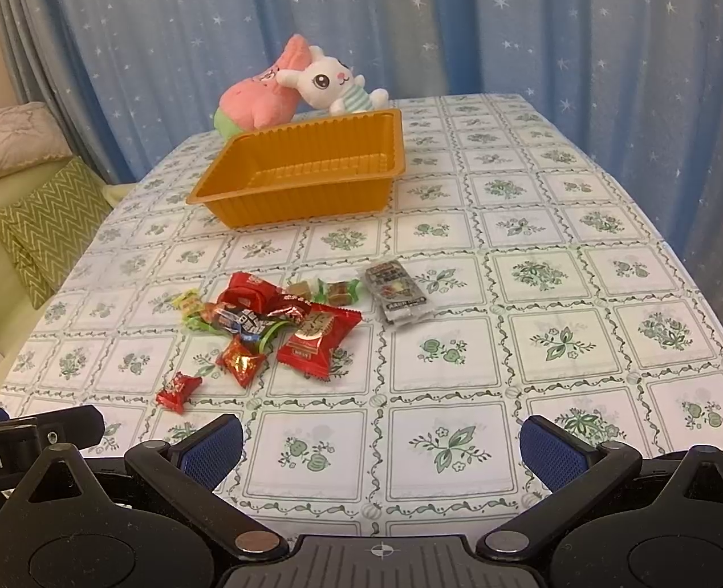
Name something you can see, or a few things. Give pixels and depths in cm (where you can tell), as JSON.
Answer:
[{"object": "larger red packet", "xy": [319, 341], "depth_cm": 33.4}, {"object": "grey-clear packet", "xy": [396, 293]}]

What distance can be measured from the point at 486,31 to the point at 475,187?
0.555 m

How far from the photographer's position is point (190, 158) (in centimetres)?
81.7

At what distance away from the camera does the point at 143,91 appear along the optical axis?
117.6 cm

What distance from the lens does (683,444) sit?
0.227m

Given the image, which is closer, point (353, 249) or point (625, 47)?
point (353, 249)

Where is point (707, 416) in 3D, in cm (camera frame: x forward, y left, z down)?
(23.6, -26.3, 9.0)

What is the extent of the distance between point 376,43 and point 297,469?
97.6 cm

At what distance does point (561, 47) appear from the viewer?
784 millimetres

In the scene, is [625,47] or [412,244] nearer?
[412,244]

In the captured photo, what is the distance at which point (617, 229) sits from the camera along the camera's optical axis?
1.390ft

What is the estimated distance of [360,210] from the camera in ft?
1.704

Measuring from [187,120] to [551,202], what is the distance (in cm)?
114.1

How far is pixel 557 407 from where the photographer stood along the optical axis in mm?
279

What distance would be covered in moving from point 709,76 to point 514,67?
0.482 m

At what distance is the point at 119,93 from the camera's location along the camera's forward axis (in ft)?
3.953

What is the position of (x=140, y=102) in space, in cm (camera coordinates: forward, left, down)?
(121.4, 75.8, -66.1)

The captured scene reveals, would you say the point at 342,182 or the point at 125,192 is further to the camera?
the point at 125,192
